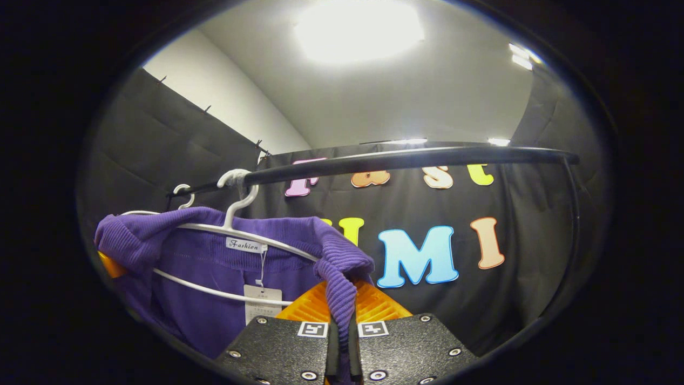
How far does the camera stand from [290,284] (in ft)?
0.593

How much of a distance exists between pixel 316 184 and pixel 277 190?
0.897ft

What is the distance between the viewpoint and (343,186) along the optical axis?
38.77 inches

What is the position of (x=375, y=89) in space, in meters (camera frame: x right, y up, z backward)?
(0.458, 1.617, -1.973)

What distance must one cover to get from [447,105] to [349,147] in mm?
1969

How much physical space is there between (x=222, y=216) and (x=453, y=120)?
304.1 cm

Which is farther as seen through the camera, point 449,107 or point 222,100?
point 449,107

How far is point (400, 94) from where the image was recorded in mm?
1963

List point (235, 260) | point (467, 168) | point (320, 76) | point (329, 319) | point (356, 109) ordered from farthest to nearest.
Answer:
1. point (356, 109)
2. point (320, 76)
3. point (467, 168)
4. point (235, 260)
5. point (329, 319)

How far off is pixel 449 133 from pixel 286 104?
2806 mm

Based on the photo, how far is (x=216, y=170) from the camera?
113.0 cm

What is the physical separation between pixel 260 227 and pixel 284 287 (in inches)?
3.69

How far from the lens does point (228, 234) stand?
0.172m

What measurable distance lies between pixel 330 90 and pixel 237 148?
5.316 ft

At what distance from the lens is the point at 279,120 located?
100.47 inches

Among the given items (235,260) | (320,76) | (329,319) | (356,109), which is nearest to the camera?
(329,319)

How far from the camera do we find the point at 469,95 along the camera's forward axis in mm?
1567

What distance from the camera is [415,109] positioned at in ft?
7.082

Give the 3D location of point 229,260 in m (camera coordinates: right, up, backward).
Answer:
(-0.140, -0.095, -0.167)

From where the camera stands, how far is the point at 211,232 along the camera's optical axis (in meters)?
0.165

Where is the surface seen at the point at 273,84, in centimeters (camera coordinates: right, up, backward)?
(-102.8, 184.4, -197.8)

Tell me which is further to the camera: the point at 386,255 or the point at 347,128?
the point at 347,128

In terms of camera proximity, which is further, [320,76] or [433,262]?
[320,76]
